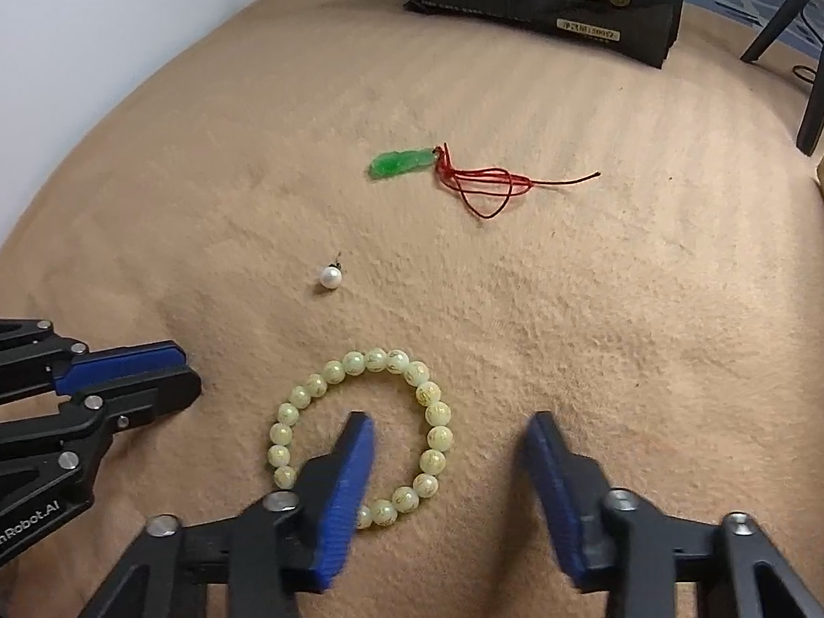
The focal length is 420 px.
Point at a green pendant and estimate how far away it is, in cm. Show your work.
Pixel: (401, 162)
Endpoints: (367, 169), (436, 155)
Apparent span = √((436 - 367)² + (169 - 155)²) = 70 px
True span ≈ 3.3 cm
Depth = focal length · true span / apparent span = 420 · 3.3 / 70 = 19.8 cm
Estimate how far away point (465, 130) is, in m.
0.20
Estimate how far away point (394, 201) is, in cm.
17.4
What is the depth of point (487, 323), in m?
0.14
